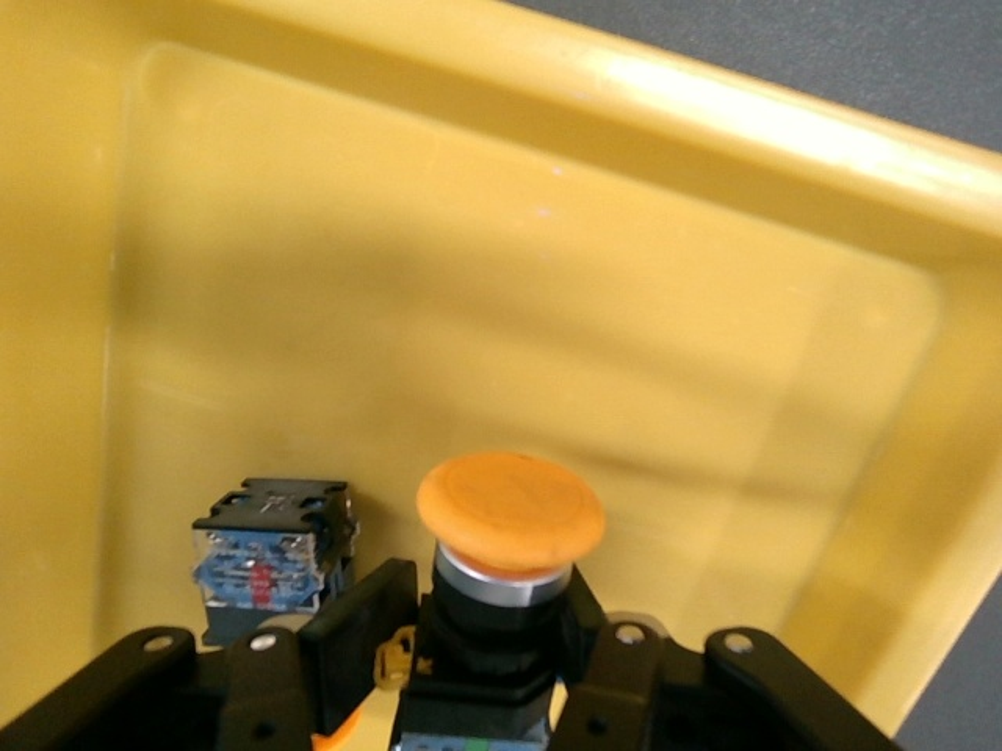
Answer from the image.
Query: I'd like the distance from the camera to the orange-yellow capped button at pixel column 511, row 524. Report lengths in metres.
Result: about 0.115m
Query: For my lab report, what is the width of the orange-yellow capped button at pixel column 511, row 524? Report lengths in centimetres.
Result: about 3.8cm
